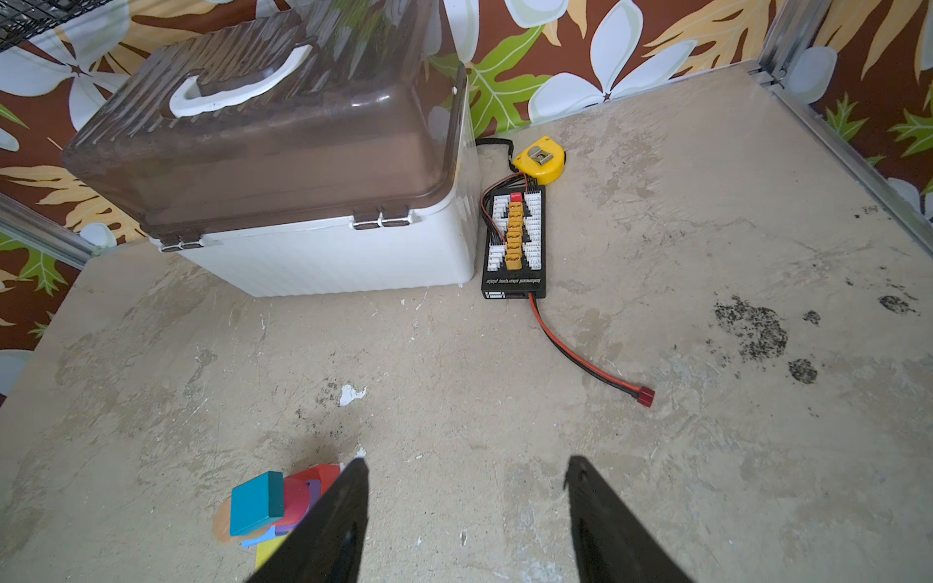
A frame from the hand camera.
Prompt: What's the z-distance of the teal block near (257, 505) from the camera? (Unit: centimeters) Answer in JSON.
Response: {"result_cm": 23}

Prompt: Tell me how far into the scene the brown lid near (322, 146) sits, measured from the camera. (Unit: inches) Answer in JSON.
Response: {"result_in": 9}

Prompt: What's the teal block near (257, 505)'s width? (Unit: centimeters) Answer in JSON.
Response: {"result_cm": 4}

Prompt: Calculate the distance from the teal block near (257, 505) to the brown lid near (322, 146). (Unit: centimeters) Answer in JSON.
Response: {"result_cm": 24}

